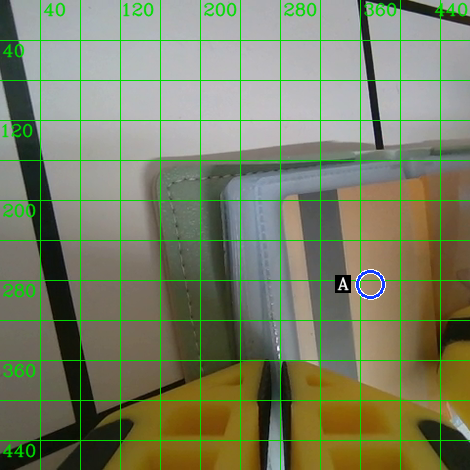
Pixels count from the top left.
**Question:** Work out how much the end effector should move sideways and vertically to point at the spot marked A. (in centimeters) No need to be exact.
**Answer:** right: 3 centimetres / up: 1 centimetre

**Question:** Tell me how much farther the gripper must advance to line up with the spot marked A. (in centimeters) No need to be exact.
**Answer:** ~3 centimetres

